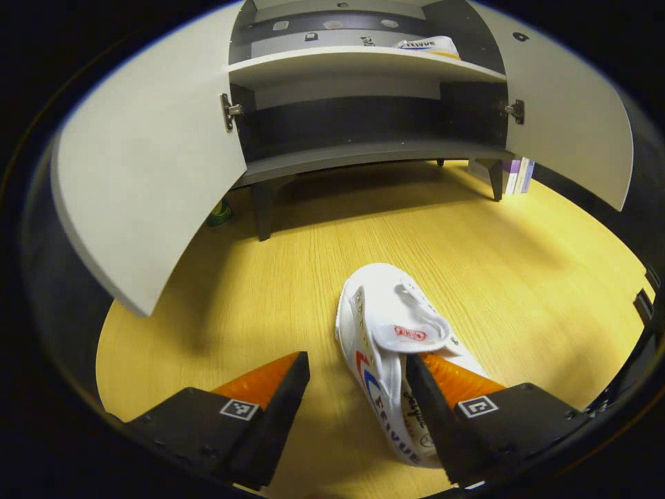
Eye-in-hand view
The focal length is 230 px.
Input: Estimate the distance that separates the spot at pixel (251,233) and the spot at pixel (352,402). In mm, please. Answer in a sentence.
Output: A string stretched from the spot at pixel (251,233) to the spot at pixel (352,402) would measure 334 mm.
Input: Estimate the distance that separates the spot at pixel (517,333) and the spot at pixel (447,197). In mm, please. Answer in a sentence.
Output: A string stretched from the spot at pixel (517,333) to the spot at pixel (447,197) would measure 321 mm.
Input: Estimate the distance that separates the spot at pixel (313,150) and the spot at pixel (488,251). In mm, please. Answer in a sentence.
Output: A string stretched from the spot at pixel (313,150) to the spot at pixel (488,251) would measure 315 mm.
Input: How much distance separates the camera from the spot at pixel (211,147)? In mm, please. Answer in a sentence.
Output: In camera coordinates, the spot at pixel (211,147) has a depth of 172 mm.
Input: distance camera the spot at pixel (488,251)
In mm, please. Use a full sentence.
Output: The distance from the camera to the spot at pixel (488,251) comes out to 261 mm.
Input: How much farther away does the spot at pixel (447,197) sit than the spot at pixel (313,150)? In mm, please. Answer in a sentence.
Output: The difference in camera distance, the spot at pixel (447,197) minus the spot at pixel (313,150), is 73 mm.
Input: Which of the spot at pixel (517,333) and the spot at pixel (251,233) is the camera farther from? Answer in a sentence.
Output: Of the two, the spot at pixel (517,333) and the spot at pixel (251,233), the farther is the spot at pixel (251,233).
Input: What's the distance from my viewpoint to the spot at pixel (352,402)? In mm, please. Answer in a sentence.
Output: The z-distance from the camera to the spot at pixel (352,402) is 149 mm.
